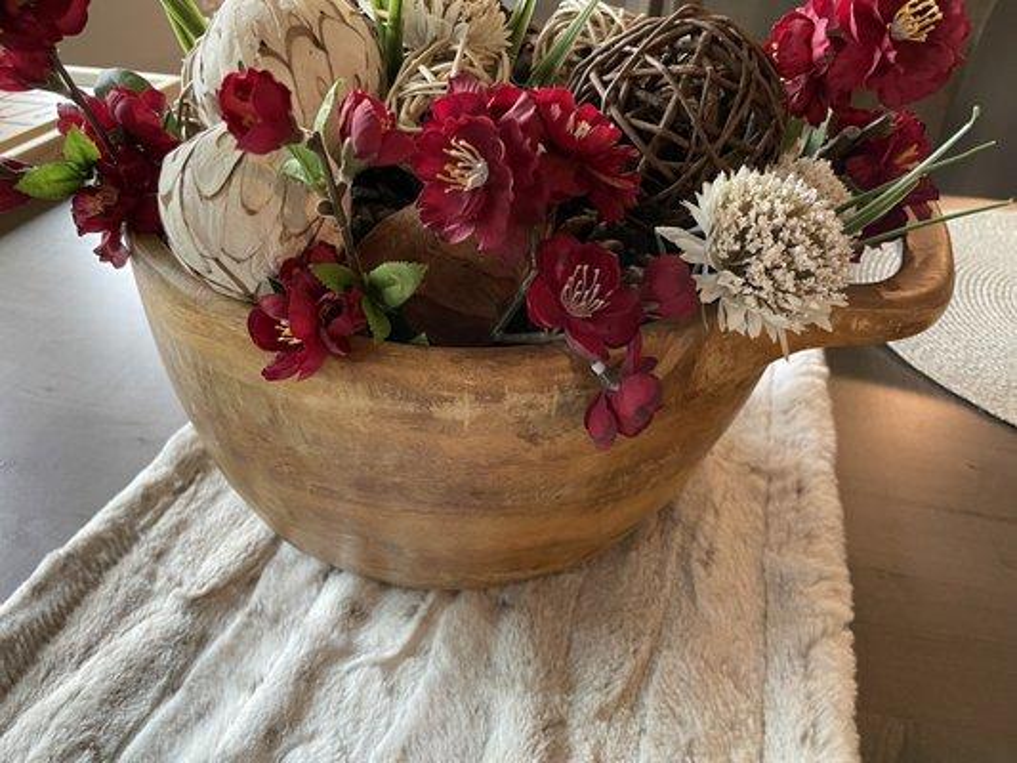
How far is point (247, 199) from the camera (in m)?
0.29
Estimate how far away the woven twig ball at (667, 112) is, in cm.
32.3
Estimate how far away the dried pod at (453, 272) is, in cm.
31.2
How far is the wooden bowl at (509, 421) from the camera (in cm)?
32.3
